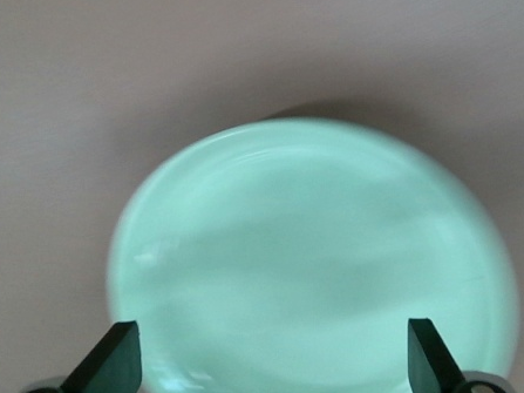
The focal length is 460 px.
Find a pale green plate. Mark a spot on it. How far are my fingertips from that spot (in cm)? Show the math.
Where the fingertips would meet: pixel (274, 327), depth ≈ 16.4 cm
Pale green plate: pixel (279, 253), depth ≈ 24.4 cm
Ahead = object depth - fingertip depth = 24.4 - 16.4 = 8.0 cm
Right of the fingertips ≈ -0.2 cm
Down from the fingertips ≈ -1.1 cm
Distance = sqrt(ahead^2 + right^2 + down^2) = sqrt(8.0^2 + (-0.2)^2 + (-1.1)^2) = 8.1 cm
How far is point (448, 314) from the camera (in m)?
0.232
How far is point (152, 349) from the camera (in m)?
0.252
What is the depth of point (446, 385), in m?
0.113
